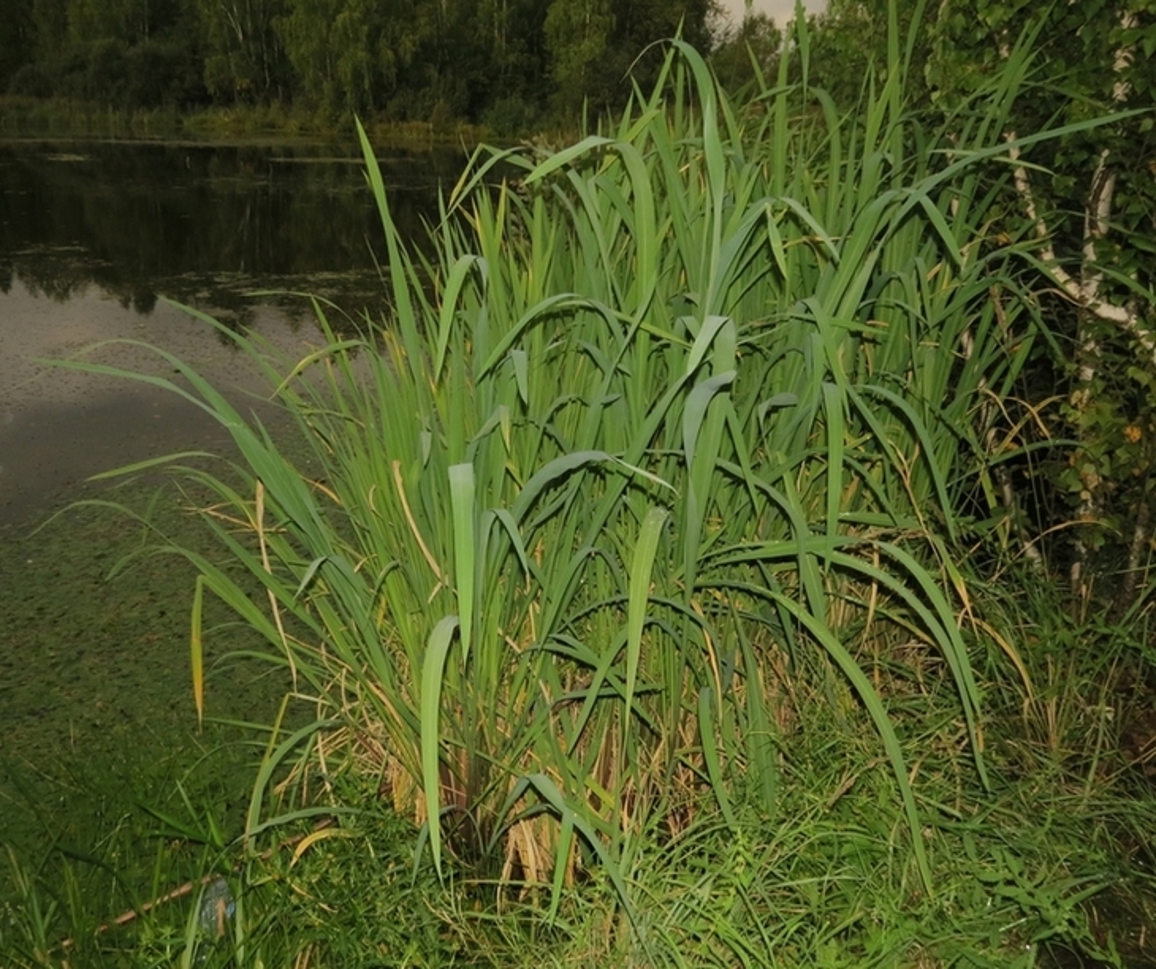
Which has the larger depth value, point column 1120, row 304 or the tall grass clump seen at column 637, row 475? Farther: point column 1120, row 304
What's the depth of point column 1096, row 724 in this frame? Roughly 296.4 centimeters from the viewpoint.
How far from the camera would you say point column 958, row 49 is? 338.8 centimeters from the camera.
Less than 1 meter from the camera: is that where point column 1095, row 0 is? no
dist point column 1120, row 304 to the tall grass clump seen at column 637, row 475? Around 117.2 centimeters, point to point.
